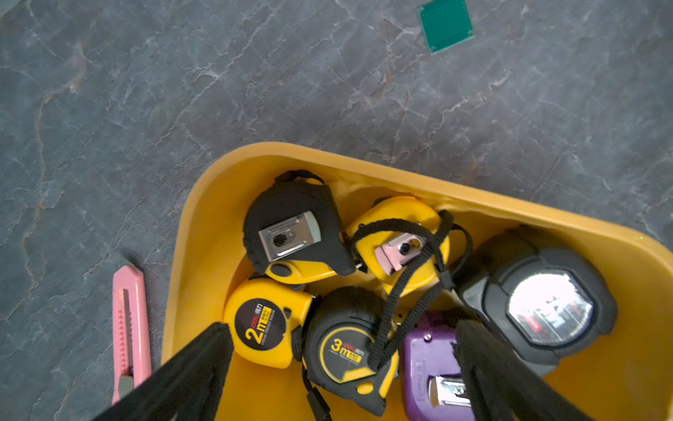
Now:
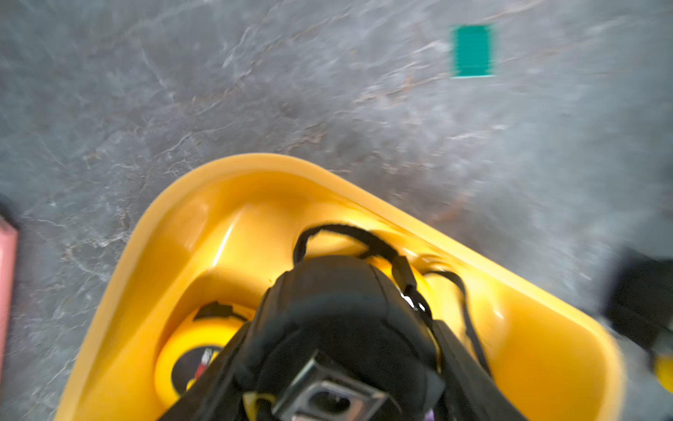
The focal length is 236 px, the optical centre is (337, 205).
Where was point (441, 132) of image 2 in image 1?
[433, 109]
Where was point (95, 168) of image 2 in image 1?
[176, 219]
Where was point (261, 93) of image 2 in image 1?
[268, 130]
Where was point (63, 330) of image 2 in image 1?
hidden
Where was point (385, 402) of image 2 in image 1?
moved
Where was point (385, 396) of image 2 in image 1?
moved
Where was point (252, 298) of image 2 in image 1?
hidden
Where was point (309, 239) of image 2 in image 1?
hidden
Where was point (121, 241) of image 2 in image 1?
hidden
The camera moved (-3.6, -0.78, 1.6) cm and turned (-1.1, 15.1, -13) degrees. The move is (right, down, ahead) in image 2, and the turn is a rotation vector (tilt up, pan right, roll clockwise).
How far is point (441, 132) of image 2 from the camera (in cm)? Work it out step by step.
Match in image 1: (433, 109)
Lens distortion: small
With the camera's turn undone = (433, 109) rotated by (1.1, -15.1, 13) degrees = (385, 127)
Disparity in x = 385 − 441 = -56 px
Pixels from centre = 385 − 337 = 48 px
Depth = (focal length × move right − pixels from centre × move ahead) / disparity = (236 × (-3.6) − 48 × 1.6) / (-56) = (-849.6 − 76.8) / (-56) = -926.4 / (-56) = 16.5 cm
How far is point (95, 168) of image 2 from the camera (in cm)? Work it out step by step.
Match in image 1: (176, 219)
Lens distortion: small
With the camera's turn undone = (176, 219) rotated by (1.1, -15.1, 13) degrees = (64, 163)
Disparity in x = 64 − 95 = -31 px
Pixels from centre = 64 − 337 = -273 px
Depth = (focal length × move right − pixels from centre × move ahead) / disparity = (236 × (-3.6) − (-273) × 1.6) / (-31) = (-849.6 − (-436.8)) / (-31) = -412.8 / (-31) = 13.3 cm
